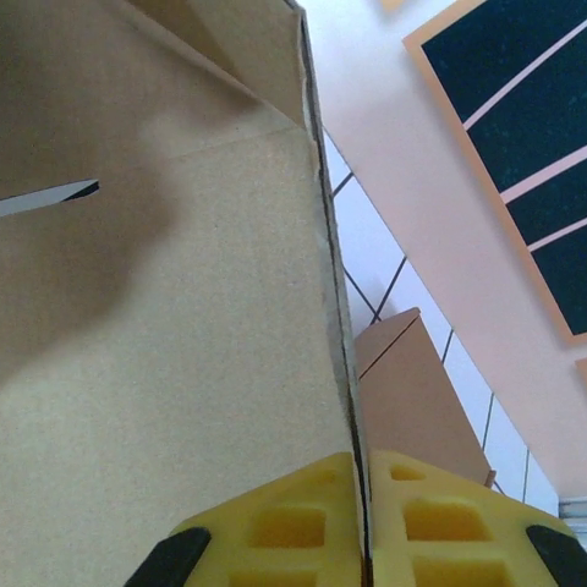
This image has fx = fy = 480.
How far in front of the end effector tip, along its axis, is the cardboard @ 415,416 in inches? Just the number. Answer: 7.5
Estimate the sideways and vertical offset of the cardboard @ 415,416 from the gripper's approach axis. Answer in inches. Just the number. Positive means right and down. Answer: (+1.6, +5.8)
